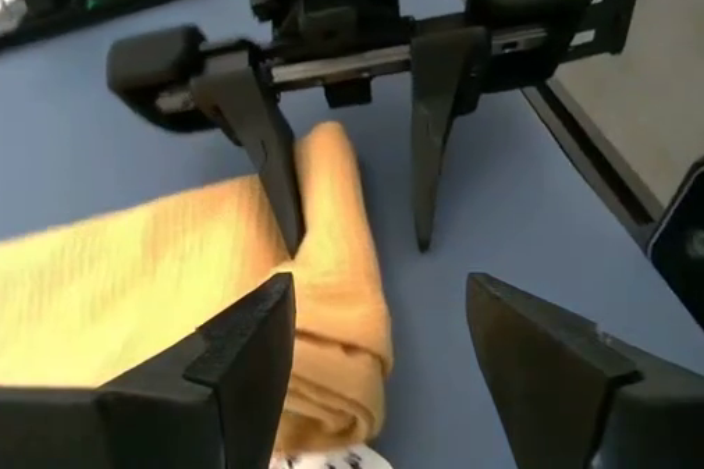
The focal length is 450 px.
What does the arm have to do, in the gripper's frame, to bring its fingertips to the towel at (48, 308)?
You'd move 14.0 cm left, 4.8 cm down and 7.6 cm forward.
